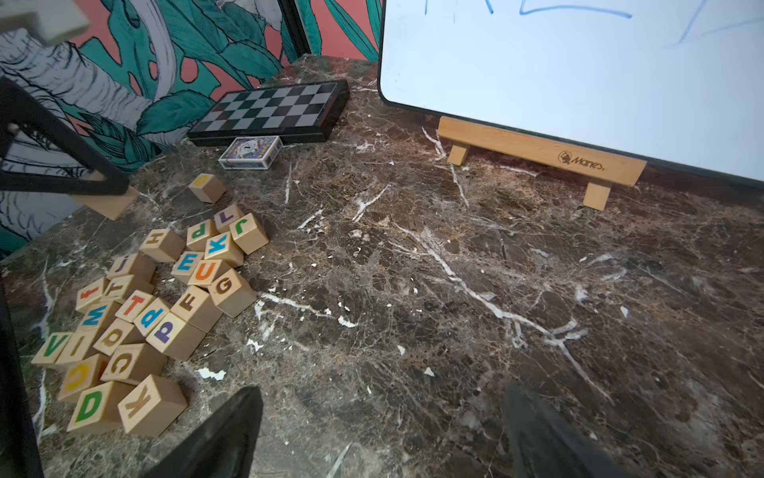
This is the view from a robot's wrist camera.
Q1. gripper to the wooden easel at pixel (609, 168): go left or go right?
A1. Right, no doubt.

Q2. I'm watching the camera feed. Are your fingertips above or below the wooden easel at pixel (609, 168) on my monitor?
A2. In the photo, the fingertips are below the wooden easel at pixel (609, 168).

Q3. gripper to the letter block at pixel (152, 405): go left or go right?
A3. Left, no doubt.

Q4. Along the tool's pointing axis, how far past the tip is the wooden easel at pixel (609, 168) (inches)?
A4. Around 7.3 in forward.

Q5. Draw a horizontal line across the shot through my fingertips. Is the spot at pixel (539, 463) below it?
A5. Yes.

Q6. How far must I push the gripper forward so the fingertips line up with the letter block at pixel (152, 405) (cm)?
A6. 7.5 cm along the approach axis.

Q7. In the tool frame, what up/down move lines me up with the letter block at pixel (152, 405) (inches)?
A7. Move 4.5 in down.

